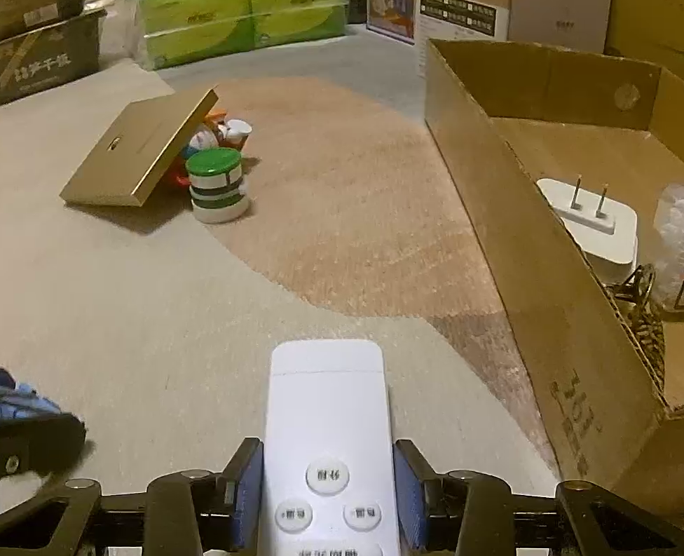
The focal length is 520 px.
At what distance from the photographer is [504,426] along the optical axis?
0.17 metres

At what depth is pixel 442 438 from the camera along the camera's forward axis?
0.17m

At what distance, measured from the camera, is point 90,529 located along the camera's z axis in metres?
0.07

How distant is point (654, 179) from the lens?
0.33m

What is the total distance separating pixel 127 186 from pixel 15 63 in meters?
0.44

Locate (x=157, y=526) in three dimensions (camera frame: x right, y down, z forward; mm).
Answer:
(-29, 38, 70)

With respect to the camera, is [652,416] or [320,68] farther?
[320,68]

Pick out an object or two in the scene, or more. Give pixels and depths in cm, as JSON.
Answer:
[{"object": "gold flat box", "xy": [134, 161], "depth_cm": 27.8}, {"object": "green-lidded jar", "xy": [216, 186], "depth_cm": 26.9}, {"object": "cardboard tray", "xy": [512, 193], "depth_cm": 19.8}]

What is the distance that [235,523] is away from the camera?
0.286ft

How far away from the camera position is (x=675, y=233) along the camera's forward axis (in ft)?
0.65

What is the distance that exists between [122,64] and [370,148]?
0.44 meters

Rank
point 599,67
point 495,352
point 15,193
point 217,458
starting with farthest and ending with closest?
point 599,67, point 15,193, point 495,352, point 217,458

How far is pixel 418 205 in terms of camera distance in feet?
0.95

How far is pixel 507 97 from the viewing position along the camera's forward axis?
15.11 inches

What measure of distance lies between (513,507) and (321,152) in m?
0.30

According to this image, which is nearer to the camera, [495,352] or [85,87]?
[495,352]

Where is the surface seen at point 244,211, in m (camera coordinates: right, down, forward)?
(-0.054, -0.038, 0.288)

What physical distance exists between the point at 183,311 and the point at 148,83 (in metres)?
0.39
